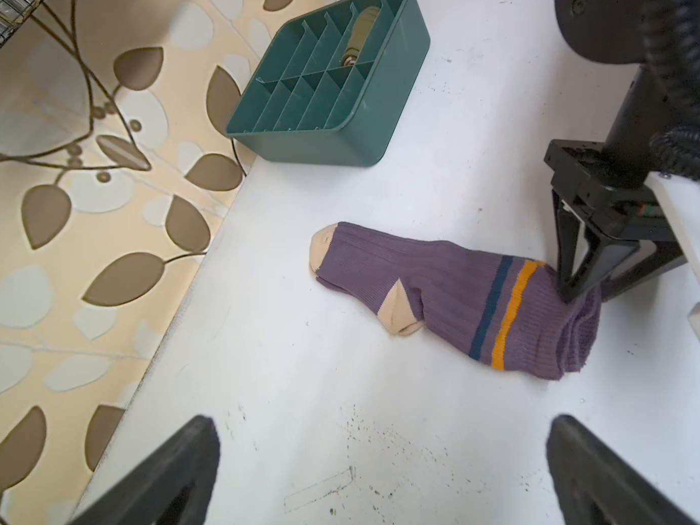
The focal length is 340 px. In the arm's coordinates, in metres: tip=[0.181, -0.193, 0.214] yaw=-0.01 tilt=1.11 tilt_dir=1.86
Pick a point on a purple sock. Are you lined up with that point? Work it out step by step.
Purple sock: at (486, 302)
Spot straight below the gripper: (527, 453)
Error right in the image ≈ -0.006 m
Error up in the image ≈ 0.105 m
Image right, in the arm's axes = (cos(yaw), sin(yaw)) = (cos(-0.01), sin(-0.01)) = (1.000, -0.010)
Image up, in the arm's axes = (-sin(yaw), cos(yaw)) = (0.010, 1.000)
Move = error right · image right + error up · image up = -0.006 · (1.000, -0.010) + 0.105 · (0.010, 1.000) = (-0.005, 0.105) m
New position = tip + move = (0.181, -0.193) + (-0.005, 0.105) = (0.176, -0.088) m
Distance to move = √((-0.005)² + 0.105²) = 0.105 m
Lined up (within 0.02 m)? 0.105 ≥ 0.02, so no
